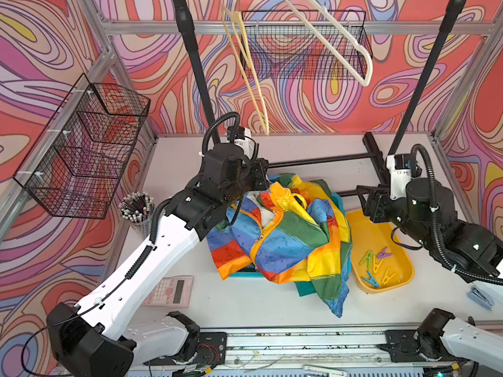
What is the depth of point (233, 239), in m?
0.73
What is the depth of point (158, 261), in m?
0.45
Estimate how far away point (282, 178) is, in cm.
90.3
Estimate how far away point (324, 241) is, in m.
0.63
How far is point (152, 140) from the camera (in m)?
1.25
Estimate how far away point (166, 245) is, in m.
0.46
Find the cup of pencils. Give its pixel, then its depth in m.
(129, 206), 0.823 m
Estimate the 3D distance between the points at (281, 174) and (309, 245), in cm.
29.3
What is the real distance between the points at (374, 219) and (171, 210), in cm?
38.8
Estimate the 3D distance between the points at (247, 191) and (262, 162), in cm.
7.4
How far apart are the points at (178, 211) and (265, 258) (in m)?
0.27
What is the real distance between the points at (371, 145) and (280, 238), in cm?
64.3
